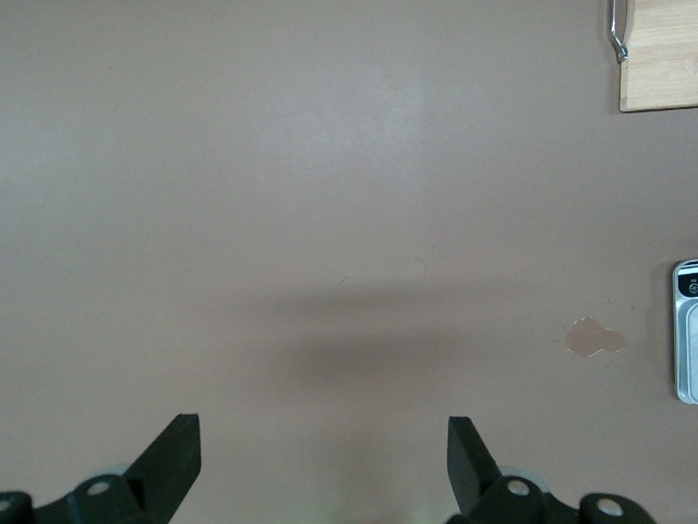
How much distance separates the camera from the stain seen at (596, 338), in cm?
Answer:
59.4
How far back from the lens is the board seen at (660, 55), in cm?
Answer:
52.5
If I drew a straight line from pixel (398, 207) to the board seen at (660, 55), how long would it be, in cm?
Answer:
37.5
